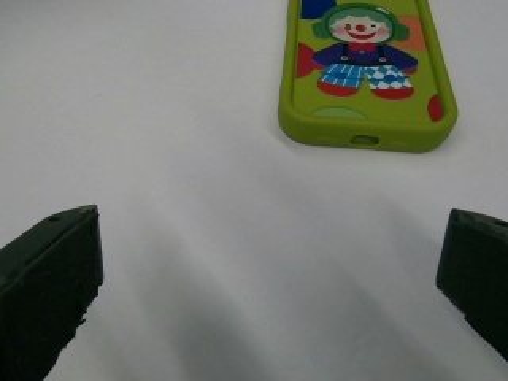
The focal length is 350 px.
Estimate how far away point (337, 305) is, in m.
0.118
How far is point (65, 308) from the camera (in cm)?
7.1
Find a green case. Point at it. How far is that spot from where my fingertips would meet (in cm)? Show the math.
Where the fingertips would meet: at (262, 210), depth ~ 11.2 cm
Green case: at (367, 99), depth ~ 15.3 cm
Forward = object depth - fingertip depth = 15.3 - 11.2 = 4.1 cm
Right of the fingertips ~ 5.0 cm
Down from the fingertips ~ -4.7 cm
Total distance = sqrt(forward**2 + right**2 + down**2) = sqrt(4.1**2 + 5.0**2 + (-4.7)**2) = 8.0 cm
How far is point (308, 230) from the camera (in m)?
0.133
